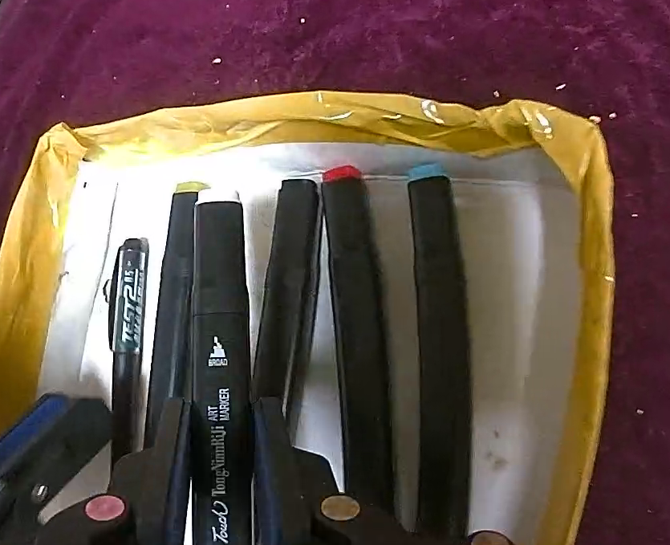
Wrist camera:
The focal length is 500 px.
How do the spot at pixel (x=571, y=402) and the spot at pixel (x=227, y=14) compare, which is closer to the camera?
The spot at pixel (x=571, y=402) is closer.
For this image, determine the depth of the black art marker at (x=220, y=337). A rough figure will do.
Estimated at 0.12 m.
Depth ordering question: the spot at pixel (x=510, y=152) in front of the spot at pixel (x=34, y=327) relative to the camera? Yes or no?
yes
